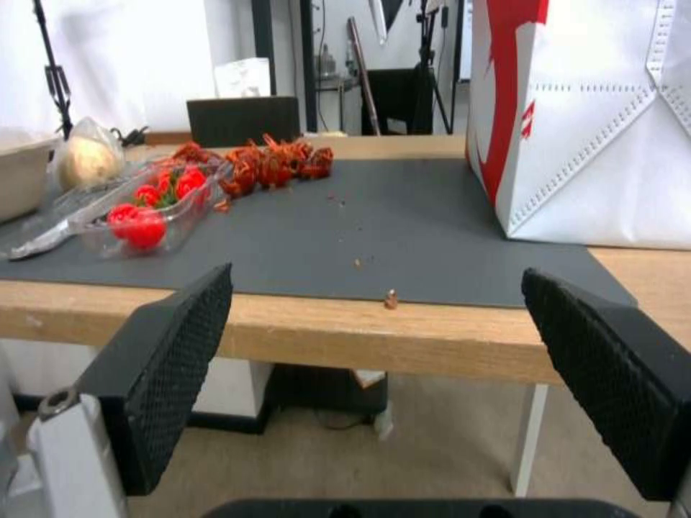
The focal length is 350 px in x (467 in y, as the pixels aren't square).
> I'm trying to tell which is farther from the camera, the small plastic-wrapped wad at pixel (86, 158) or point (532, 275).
That would be the small plastic-wrapped wad at pixel (86, 158).
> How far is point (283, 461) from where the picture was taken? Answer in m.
I'd estimate 1.13 m.
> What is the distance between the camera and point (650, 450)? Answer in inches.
Somewhere near 3 in.
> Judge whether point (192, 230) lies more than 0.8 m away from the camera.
No.
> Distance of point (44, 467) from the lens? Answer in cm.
Maybe 6 cm.
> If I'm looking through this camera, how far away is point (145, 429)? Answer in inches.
3 in.
